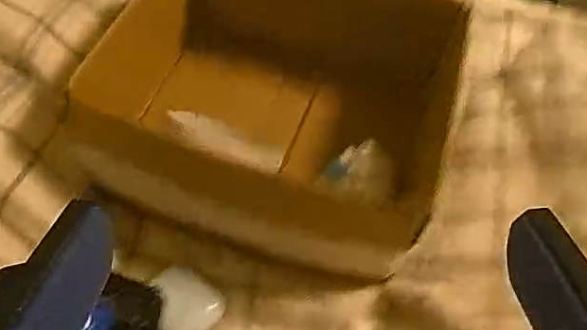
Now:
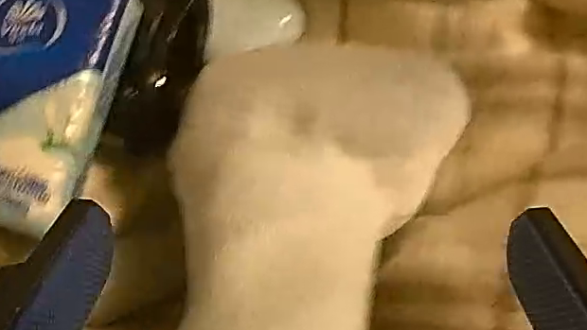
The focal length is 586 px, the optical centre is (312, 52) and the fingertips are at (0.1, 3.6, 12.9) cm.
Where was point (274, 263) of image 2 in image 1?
out of view
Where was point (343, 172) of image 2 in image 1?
out of view
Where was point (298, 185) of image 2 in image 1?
out of view
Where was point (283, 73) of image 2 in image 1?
out of view
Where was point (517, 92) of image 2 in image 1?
out of view
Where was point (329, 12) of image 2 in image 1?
[241, 302]
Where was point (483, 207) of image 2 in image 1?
out of view
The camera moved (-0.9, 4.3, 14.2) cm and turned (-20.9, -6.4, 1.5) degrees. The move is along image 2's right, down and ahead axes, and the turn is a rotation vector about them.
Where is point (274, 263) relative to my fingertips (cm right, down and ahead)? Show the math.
Match in image 1: out of view, so can't triangulate
Depth ≈ 12.6 cm
Right of the camera ≈ -0.9 cm
Down from the camera ≈ 4.8 cm
From the fingertips = (right, down, depth) - fingertips = (-0.9, 4.8, 12.6) - (0.1, 3.6, 12.9) = (-1.0, 1.2, -0.3) cm
Is that point where the fingertips would close? maybe
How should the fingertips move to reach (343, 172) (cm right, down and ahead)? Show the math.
Match in image 1: out of view, so can't triangulate
Depth ≈ 14.4 cm
Right of the camera = (x - centre x) * depth / focal length = (343 - 312) * 14.4 / 586 = 0.8 cm
Down from the camera = (y - centre y) * depth / focal length = (172 - 52) * 14.4 / 586 = 2.9 cm
From the fingertips = (right, down, depth) - fingertips = (0.8, 2.9, 14.4) - (0.1, 3.6, 12.9) = (0.7, -0.7, 1.5) cm
Is that point where the fingertips would close? no
